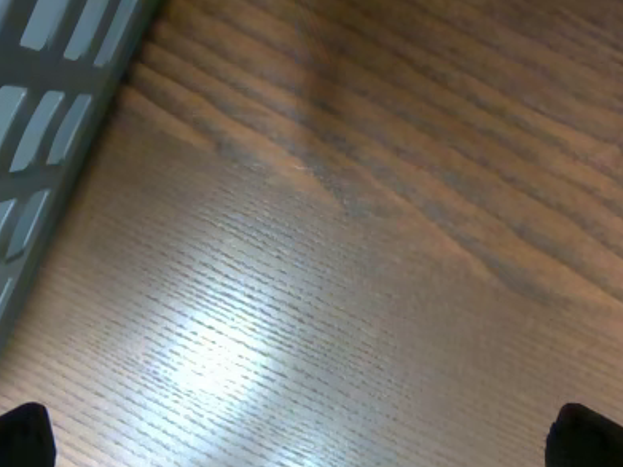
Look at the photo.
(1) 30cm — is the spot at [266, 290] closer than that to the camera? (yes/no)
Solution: yes
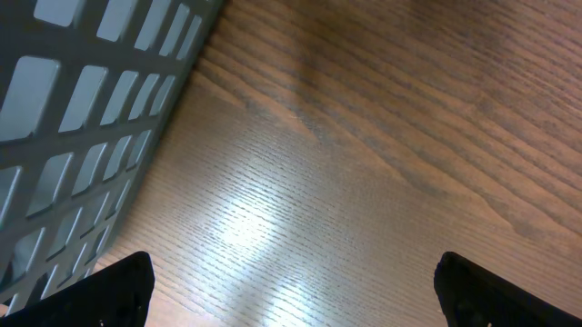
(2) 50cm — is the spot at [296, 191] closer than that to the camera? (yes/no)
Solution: yes
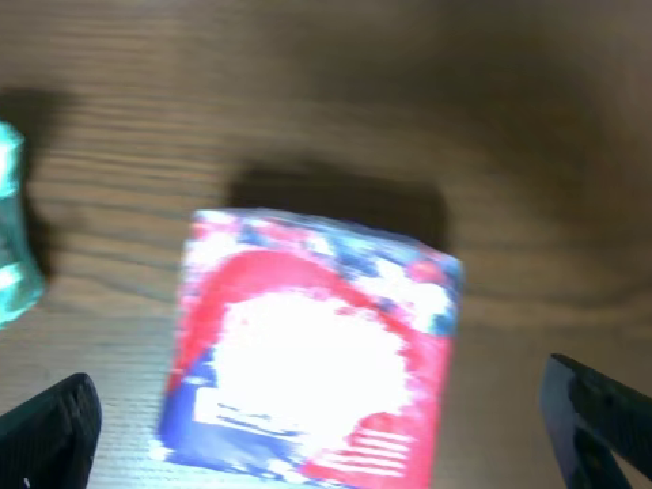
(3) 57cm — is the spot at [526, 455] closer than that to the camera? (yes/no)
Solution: yes
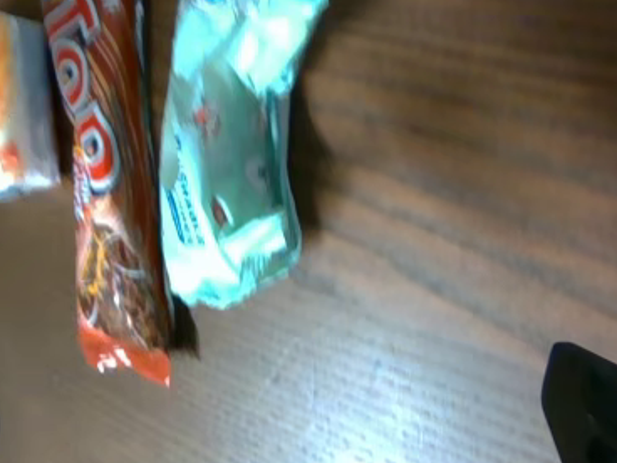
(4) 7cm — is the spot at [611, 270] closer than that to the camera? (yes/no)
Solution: no
